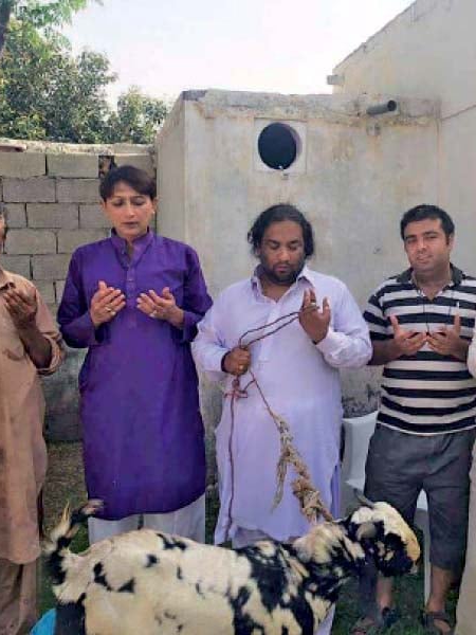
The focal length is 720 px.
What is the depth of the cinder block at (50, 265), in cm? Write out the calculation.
Endpoints: (31, 266), (68, 266)
True size ≈ 37.0 cm
Size in the image = 68 - 31 = 37 px
Distance = focal length * true size / size in the image = 720 * 37.0 / 37 = 720.0 cm
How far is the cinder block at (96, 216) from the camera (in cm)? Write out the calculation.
Endpoints: (79, 222), (109, 222)
True size ≈ 30.0 cm
Size in the image = 109 - 79 = 30 px
Distance = focal length * true size / size in the image = 720 * 30.0 / 30 = 720.0 cm
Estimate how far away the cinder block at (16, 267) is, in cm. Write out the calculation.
Endpoints: (1, 262), (30, 262)
True size ≈ 28.5 cm
Size in the image = 30 - 1 = 29 px
Distance = focal length * true size / size in the image = 720 * 28.5 / 29 = 707.6 cm
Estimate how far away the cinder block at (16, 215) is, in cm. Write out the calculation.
Endpoints: (15, 203), (15, 228)
True size ≈ 25.1 cm
Size in the image = 228 - 203 = 25 px
Distance = focal length * true size / size in the image = 720 * 25.1 / 25 = 722.9 cm
